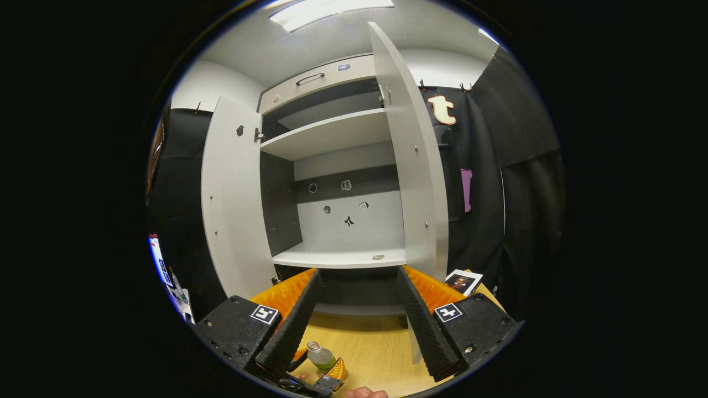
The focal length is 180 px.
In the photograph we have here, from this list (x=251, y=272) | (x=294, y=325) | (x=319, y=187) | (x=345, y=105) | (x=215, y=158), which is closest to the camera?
(x=294, y=325)

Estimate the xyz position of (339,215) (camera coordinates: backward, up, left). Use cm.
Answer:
(-80.5, -6.6, 6.9)

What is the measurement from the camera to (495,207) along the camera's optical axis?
3.087ft

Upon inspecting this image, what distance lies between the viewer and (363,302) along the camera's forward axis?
55.3 centimetres

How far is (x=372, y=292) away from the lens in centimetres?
62.6

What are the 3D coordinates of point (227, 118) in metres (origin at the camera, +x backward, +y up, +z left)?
(-0.397, 0.321, 0.428)

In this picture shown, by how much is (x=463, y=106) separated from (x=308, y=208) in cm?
132.5

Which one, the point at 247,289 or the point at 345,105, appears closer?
the point at 247,289

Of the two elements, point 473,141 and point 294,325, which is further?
point 473,141

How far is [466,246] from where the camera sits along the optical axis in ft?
3.247

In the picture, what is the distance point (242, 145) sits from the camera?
1.610 ft

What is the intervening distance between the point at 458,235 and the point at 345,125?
1.006 meters

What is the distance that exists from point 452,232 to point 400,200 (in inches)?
21.86

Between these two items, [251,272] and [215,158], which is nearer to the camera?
[215,158]

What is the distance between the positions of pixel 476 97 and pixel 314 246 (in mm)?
1694

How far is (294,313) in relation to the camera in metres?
0.077

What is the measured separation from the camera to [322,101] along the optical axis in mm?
550

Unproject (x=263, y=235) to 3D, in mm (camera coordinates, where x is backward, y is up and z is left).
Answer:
(-579, -140, 341)

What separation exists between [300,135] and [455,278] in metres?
0.872

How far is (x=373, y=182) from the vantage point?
752mm

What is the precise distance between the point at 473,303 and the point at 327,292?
0.732 meters

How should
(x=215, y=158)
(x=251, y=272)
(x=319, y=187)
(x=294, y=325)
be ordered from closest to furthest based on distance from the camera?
1. (x=294, y=325)
2. (x=215, y=158)
3. (x=251, y=272)
4. (x=319, y=187)

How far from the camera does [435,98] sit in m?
0.924
